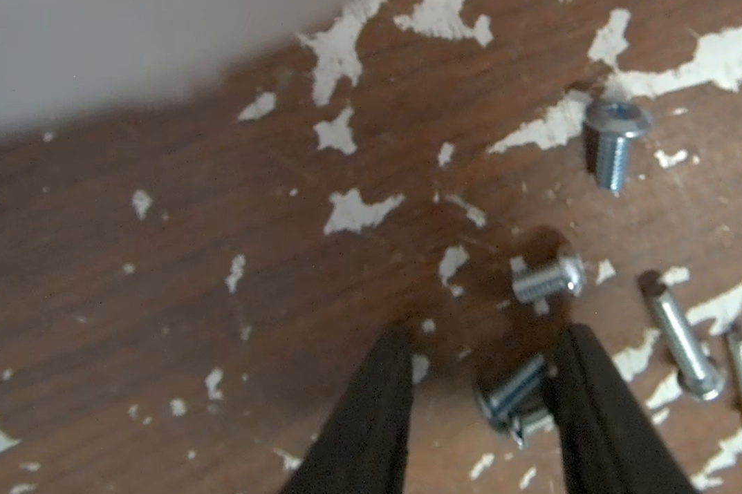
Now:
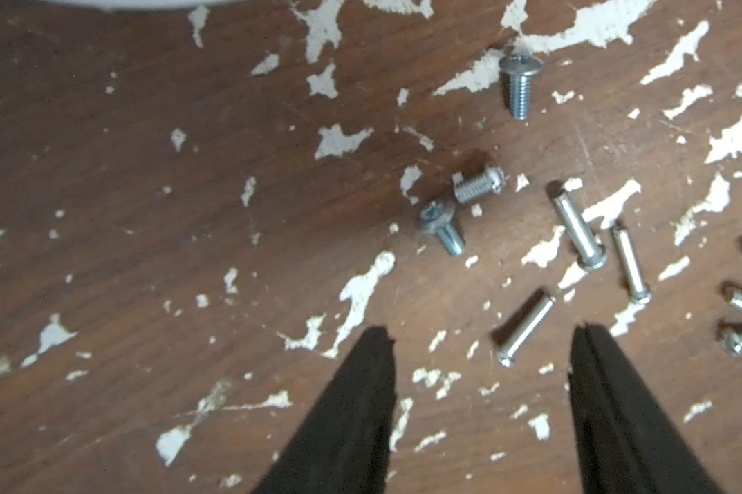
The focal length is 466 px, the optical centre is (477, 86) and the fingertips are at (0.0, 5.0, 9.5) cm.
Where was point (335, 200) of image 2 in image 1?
[350, 288]
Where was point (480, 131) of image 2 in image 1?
[552, 202]
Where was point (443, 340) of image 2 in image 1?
[489, 465]
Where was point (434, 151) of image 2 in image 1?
[487, 227]
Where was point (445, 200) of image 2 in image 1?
[500, 293]
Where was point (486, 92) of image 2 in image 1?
[563, 150]
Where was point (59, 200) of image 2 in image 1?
out of view
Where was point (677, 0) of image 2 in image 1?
out of view
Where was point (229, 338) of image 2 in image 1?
[213, 453]
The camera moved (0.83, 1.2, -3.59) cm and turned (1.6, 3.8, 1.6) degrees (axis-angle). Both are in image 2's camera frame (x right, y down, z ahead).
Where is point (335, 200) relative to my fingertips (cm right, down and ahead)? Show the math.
Match in image 1: (350, 288)
Lens distortion: small
With the camera's turn undone = (350, 288) rotated by (-1.6, -3.8, -1.6) degrees = (320, 312)
Disparity in y = 312 - 200 = 112 px
Pixels from centre = 312 - 86 = 226 px
Depth = (focal length × move down - pixels from centre × move ahead) / disparity = (466 × 1.2 - 226 × (-3.59)) / 112 = (559.2 - (-811.34)) / 112 = 1370.54 / 112 = 12.2 cm
Right of the camera ≈ -3.7 cm
Down from the camera ≈ 2.8 cm
Offset = (right, down, depth) - fingertips = (-3.7, 2.8, 12.2) - (0.0, 5.0, 9.5) = (-3.7, -2.2, 2.7) cm
Would the fingertips close on that exact spot? no
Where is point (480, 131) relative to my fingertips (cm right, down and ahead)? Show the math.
Match in image 1: (552, 202)
Lens distortion: small
With the camera's turn undone = (552, 202) rotated by (-1.6, -3.8, -1.6) degrees = (524, 213)
Disparity in y = 213 - 131 = 82 px
Pixels from centre = 213 - 86 = 127 px
Depth = (focal length × move down - pixels from centre × move ahead) / disparity = (466 × 1.2 - 127 × (-3.59)) / 82 = (559.2 - (-455.93)) / 82 = 1015.13 / 82 = 12.4 cm
Right of the camera = (x - centre x) × depth / focal length = (480 - 477) × 12.4 / 466 = 0.1 cm
Down from the camera = (y - centre y) × depth / focal length = (131 - 86) × 12.4 / 466 = 1.2 cm
Offset = (right, down, depth) - fingertips = (0.1, 1.2, 12.4) - (0.0, 5.0, 9.5) = (0.1, -3.8, 2.9) cm
Would the fingertips close on that exact spot? no
